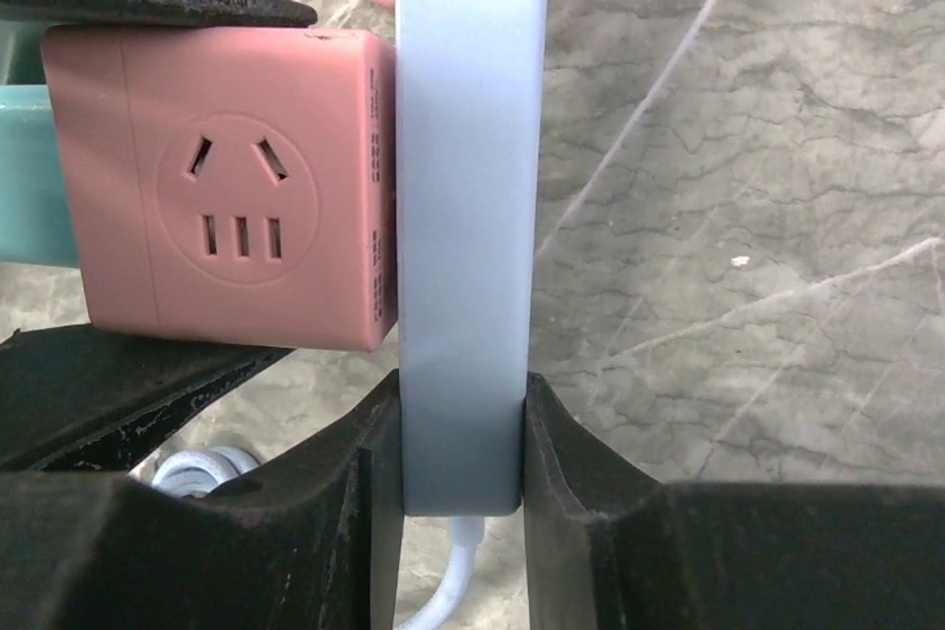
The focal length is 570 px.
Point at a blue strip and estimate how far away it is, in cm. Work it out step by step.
Location: (469, 197)
Opposite edges: (398, 315), (529, 315)
Size in pixels = 529 - 398 = 131 px
Real size ≈ 2.6 cm
Distance = focal length × real size / size in pixels = 570 × 2.6 / 131 = 11.3 cm
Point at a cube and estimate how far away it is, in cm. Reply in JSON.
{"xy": [226, 184], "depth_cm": 10.3}
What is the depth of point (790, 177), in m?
0.155
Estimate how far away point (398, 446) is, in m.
0.102
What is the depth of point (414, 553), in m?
0.197
